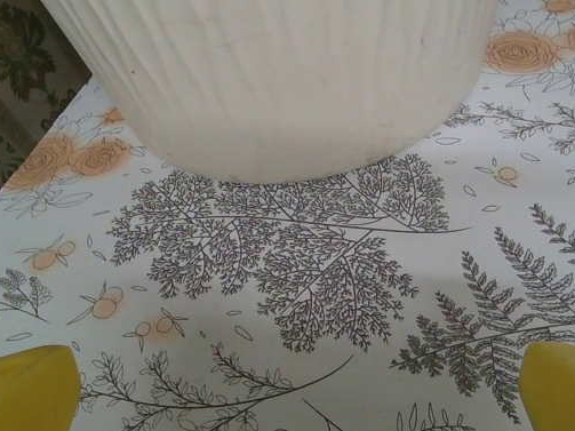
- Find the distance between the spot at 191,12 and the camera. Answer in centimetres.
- 14.2 centimetres
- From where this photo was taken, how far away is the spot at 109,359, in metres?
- 0.174 metres
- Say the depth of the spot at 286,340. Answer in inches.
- 6.5 inches
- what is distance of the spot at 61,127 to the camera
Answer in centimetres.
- 27.8 centimetres
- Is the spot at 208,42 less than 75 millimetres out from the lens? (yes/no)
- no
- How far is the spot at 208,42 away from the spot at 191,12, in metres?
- 0.012 metres
